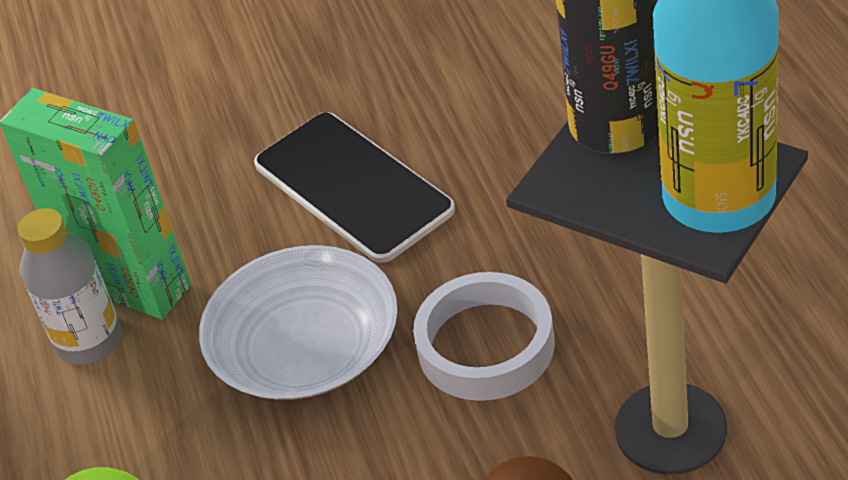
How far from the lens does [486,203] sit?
128.9cm

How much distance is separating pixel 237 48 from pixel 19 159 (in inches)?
12.04

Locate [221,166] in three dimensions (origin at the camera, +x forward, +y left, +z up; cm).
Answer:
(135.7, 15.8, 5.7)

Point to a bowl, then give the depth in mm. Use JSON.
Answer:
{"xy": [298, 322], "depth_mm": 1228}

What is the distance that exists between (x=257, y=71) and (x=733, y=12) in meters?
0.67

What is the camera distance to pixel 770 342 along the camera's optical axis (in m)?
1.16

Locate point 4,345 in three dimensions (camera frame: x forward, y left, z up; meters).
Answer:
(1.257, 0.303, -0.076)

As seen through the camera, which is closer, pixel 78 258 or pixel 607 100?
pixel 607 100

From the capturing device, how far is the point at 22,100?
1183mm

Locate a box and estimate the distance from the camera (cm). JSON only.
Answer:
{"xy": [100, 194], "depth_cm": 117.1}

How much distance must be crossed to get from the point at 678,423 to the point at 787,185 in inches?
8.62

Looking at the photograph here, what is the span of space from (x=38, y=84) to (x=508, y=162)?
1.369 feet

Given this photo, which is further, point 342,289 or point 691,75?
point 342,289

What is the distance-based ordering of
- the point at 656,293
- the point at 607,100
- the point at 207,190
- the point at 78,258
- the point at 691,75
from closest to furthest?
the point at 691,75 → the point at 607,100 → the point at 656,293 → the point at 78,258 → the point at 207,190

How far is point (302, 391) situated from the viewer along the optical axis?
117.6 centimetres

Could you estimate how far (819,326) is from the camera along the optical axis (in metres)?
1.17

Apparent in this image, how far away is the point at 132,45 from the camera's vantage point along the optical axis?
1.48 metres

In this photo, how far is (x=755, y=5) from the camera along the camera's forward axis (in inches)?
32.69

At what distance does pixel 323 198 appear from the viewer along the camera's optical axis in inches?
51.36
